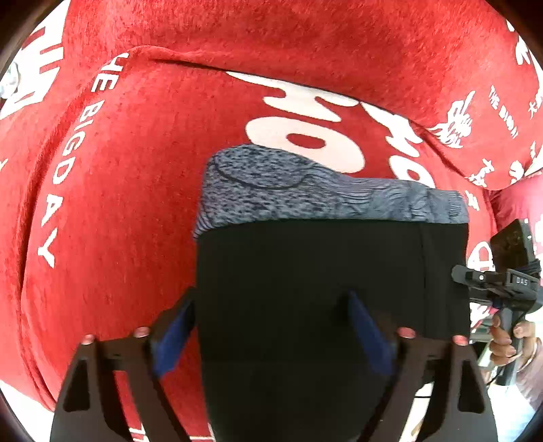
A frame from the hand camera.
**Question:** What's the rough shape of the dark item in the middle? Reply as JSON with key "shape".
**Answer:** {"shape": "rounded rectangle"}

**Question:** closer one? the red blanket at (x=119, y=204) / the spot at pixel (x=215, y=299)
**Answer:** the spot at pixel (x=215, y=299)

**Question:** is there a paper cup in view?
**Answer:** No, there's no paper cup in view.

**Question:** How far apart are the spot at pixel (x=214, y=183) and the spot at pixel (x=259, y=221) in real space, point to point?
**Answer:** 2.7 cm

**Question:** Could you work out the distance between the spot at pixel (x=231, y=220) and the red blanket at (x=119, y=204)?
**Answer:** 11.2 cm

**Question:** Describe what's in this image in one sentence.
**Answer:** A dark item with a grey band along its top edge lies on red fabric printed with white shapes and letters, with gripper jaws at the bottom and a hand with a black device at the right edge.

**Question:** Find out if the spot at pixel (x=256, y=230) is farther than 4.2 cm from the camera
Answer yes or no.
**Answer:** yes

